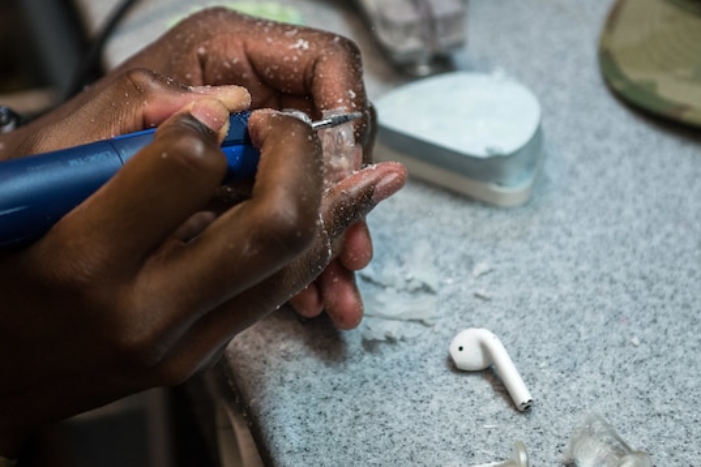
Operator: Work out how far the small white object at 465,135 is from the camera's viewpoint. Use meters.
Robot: Looks like 0.701 meters.
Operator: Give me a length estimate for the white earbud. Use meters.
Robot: My estimate is 0.037 meters.
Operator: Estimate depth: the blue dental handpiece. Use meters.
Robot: Estimated at 0.570 meters.
